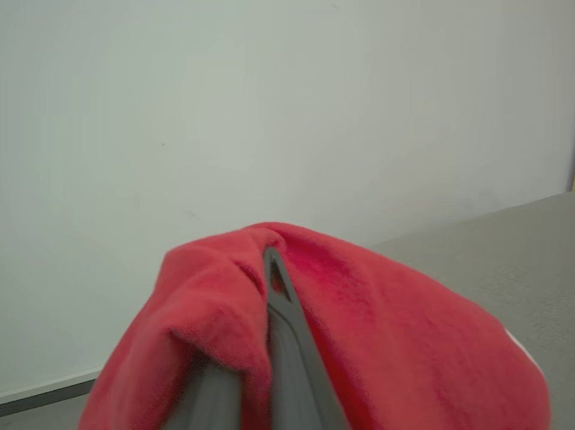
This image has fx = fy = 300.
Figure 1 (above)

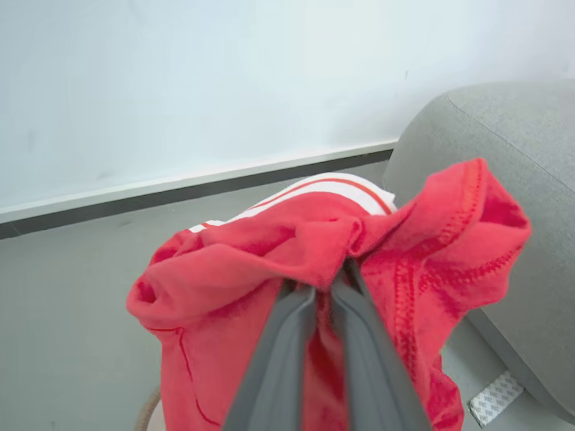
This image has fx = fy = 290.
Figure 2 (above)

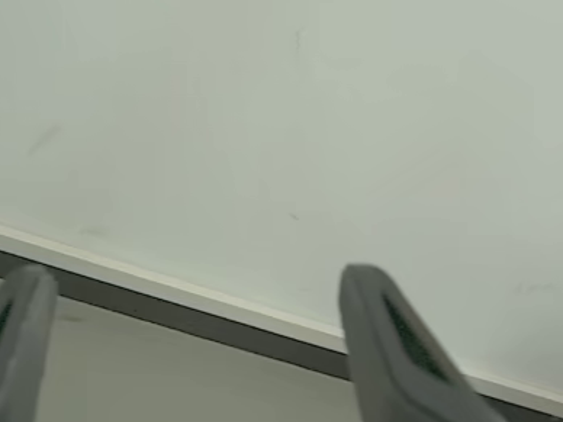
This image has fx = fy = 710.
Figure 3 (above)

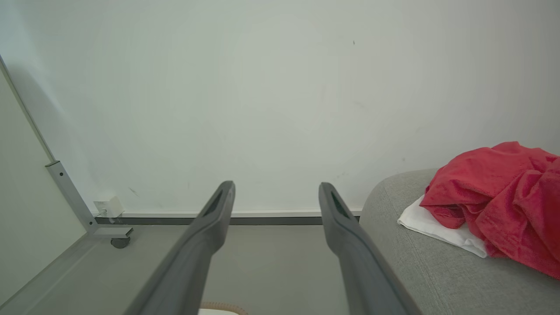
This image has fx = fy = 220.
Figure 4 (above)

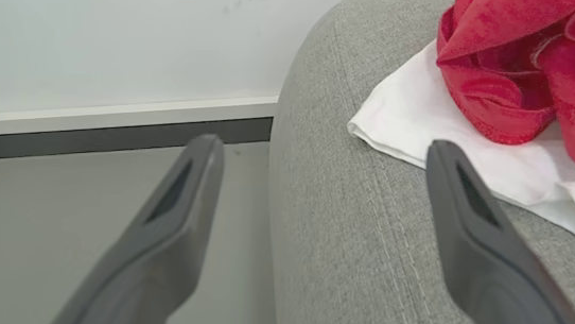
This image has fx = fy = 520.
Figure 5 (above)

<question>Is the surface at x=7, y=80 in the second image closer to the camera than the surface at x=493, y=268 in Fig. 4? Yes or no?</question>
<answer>no</answer>
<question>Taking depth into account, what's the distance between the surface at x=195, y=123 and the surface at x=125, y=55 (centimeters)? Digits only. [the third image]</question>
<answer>9.7</answer>
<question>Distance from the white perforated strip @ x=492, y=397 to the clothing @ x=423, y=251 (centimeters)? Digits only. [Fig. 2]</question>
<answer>56.4</answer>
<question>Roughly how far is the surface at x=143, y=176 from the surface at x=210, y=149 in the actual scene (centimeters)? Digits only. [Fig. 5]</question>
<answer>59.1</answer>
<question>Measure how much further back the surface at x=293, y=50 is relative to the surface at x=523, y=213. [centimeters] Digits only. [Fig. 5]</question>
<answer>44.7</answer>
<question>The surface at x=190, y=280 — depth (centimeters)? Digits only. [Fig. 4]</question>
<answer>6.4</answer>
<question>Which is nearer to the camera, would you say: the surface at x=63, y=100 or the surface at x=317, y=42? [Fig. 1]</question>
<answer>surface at x=63, y=100</answer>
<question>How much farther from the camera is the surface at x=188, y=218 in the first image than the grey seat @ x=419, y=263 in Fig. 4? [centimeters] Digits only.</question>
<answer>42.1</answer>
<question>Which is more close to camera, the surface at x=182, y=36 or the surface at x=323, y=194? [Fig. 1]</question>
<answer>surface at x=182, y=36</answer>
